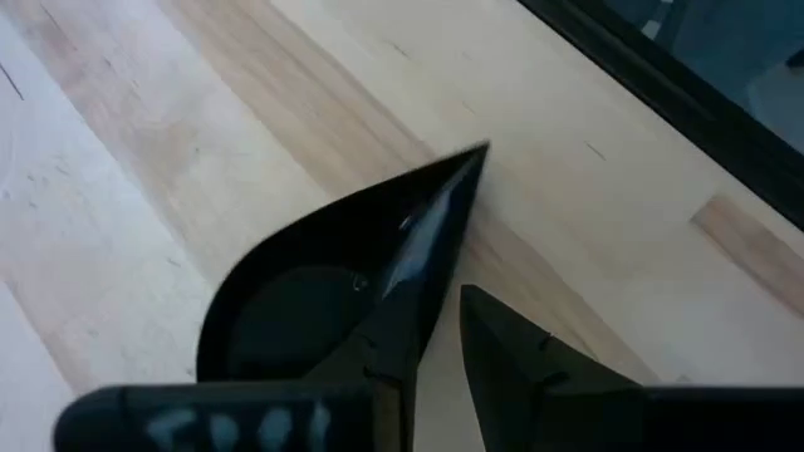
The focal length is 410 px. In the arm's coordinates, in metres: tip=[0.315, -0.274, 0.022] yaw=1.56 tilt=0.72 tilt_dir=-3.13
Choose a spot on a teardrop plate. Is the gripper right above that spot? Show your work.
Teardrop plate: pixel (339, 283)
Spot straight below the gripper: (442, 300)
Offset right in the image: about -0.028 m
Offset up in the image: about 0.005 m
Image right, in the arm's axes = (cos(yaw), sin(yaw)) = (cos(1.56), sin(1.56)) = (0.011, 1.000)
Image up, in the arm's axes = (-sin(yaw), cos(yaw)) = (-1.000, 0.011)
Move = offset right * image right + offset up * image up = -0.028 * (0.011, 1.000) + 0.005 * (-1.000, 0.011) = (-0.005, -0.028) m
Goal = tip + move = (0.315, -0.274) + (-0.005, -0.028) = (0.310, -0.302) m
Length of the move = sqrt((-0.005)^2 + (-0.028)^2) = 0.028 m
Lined up (within 0.02 m)? 0.028 >= 0.02, so no
